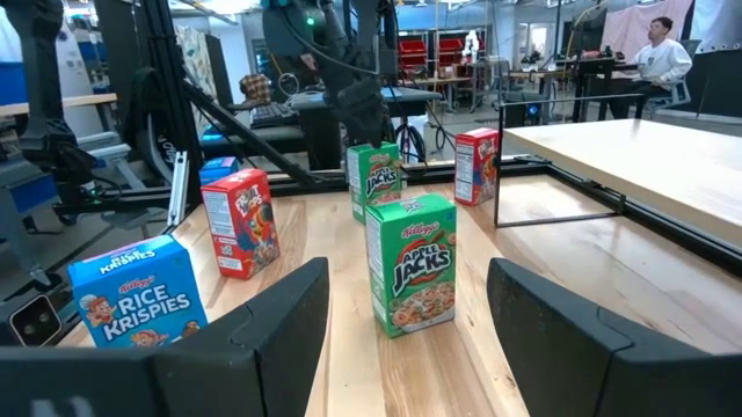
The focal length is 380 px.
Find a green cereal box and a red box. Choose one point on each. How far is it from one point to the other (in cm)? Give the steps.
Green cereal box: at (410, 225), depth: about 31.7 cm
Red box: at (238, 206), depth: about 44.0 cm
Difference in the image plane: about 19.2 cm
Depth difference = 44.0 - 31.7 = 12.3 cm
Distance = sqrt(difference in the image plane^2 + depth difference^2) = sqrt(19.2^2 + 12.3^2) = 22.8 cm
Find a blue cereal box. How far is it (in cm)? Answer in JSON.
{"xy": [135, 290], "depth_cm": 26.5}
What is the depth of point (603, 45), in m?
3.465
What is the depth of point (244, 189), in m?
0.447
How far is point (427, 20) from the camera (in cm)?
407.2
